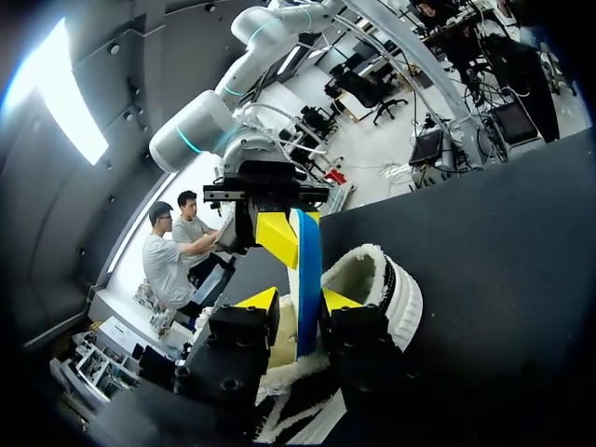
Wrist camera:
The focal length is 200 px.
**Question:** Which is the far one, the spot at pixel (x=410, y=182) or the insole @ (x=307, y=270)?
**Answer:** The spot at pixel (x=410, y=182)

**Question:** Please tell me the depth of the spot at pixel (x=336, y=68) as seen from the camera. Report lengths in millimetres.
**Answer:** 2121 millimetres

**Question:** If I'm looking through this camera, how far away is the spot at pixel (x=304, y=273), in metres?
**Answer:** 0.106 metres

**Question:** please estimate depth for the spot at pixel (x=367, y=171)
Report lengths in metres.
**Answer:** 2.076 metres

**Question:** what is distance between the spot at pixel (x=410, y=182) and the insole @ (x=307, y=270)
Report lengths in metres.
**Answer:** 1.567 metres

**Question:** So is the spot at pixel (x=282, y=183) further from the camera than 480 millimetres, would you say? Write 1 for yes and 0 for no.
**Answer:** 0

